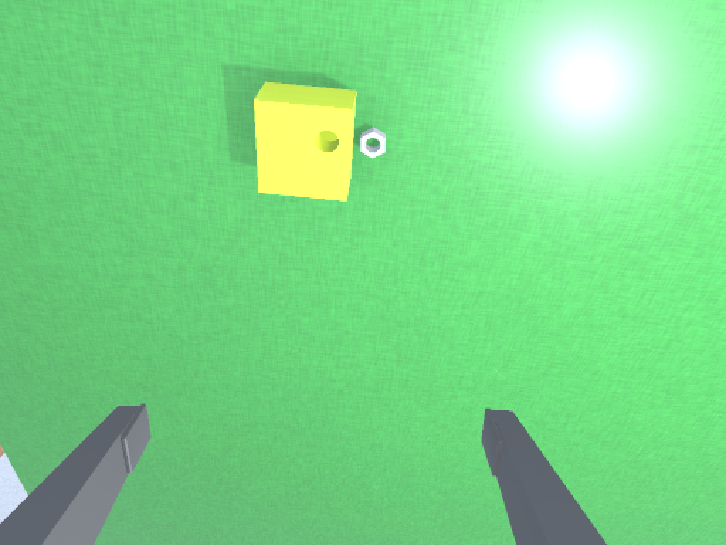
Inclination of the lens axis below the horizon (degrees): 53 deg
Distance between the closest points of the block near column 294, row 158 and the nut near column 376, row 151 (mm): 5 millimetres
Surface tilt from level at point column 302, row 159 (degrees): 0 deg
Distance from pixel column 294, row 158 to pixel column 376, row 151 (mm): 57 millimetres
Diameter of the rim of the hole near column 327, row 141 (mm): 15 millimetres
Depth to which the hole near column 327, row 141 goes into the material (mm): 18 millimetres
